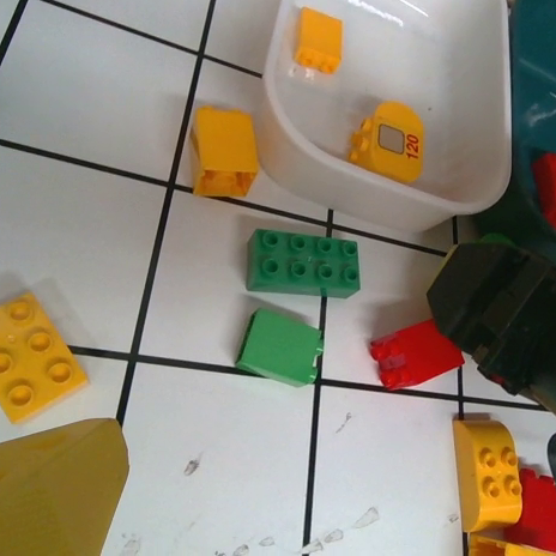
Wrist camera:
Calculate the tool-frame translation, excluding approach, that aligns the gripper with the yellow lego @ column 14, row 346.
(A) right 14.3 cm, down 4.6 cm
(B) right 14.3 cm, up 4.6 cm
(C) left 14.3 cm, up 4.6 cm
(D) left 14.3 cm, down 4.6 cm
D
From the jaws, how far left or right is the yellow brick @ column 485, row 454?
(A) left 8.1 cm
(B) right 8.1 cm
B
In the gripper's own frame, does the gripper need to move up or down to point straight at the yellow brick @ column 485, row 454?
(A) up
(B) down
B
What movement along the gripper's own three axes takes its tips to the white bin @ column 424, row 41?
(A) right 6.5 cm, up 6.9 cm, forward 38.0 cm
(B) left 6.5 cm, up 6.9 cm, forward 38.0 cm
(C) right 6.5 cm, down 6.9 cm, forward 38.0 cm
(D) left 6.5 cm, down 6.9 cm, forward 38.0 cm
A
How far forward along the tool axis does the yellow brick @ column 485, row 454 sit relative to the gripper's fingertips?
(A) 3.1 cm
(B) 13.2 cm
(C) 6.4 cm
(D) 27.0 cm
B
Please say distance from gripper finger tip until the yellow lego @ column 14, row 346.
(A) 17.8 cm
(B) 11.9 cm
A
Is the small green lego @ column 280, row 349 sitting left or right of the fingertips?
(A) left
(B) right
A
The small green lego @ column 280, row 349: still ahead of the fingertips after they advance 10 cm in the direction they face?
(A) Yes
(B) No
A
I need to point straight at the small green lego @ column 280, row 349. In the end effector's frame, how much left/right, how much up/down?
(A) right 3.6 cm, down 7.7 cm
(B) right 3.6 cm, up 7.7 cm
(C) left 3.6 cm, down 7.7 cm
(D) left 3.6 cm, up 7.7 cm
C
